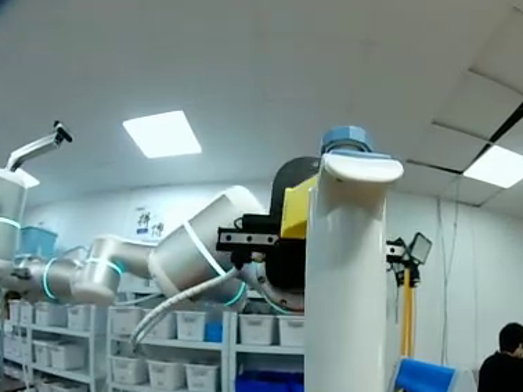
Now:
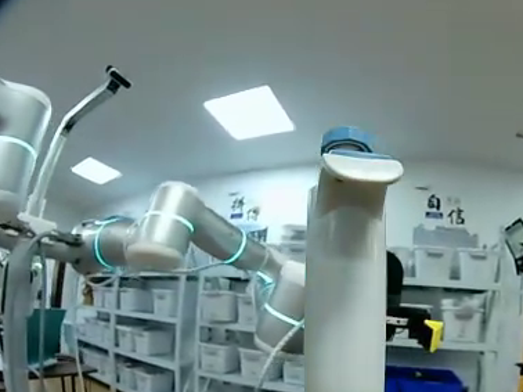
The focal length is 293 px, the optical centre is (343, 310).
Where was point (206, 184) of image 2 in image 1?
[117, 198]
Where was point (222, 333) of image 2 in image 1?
[129, 346]
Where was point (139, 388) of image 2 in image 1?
out of view
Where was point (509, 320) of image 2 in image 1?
[391, 327]
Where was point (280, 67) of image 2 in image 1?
[195, 94]
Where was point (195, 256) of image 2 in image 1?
hidden
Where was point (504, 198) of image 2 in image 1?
[390, 217]
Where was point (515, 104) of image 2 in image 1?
[406, 135]
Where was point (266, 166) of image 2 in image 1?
[172, 183]
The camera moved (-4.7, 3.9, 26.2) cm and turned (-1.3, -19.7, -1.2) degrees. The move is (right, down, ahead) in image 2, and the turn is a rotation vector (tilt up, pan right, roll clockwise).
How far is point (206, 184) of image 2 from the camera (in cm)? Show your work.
Same point in image 1: (117, 198)
Lens distortion: too large to triangulate
Depth ≈ 297.4 cm
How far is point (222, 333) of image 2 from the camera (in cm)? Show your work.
Same point in image 1: (129, 346)
Lens distortion: too large to triangulate
Depth ≈ 271.0 cm
